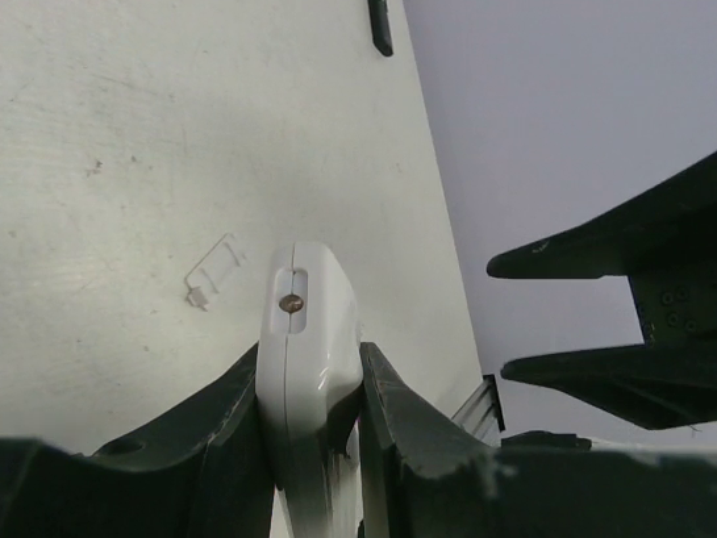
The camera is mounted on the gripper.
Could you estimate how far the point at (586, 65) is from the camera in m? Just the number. 0.746
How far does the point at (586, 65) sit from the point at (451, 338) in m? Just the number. 0.429
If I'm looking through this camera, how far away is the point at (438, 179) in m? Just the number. 0.797
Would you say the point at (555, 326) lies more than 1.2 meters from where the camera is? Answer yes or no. no
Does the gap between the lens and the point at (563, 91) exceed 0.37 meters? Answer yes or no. yes
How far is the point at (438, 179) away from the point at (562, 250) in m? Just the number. 0.595
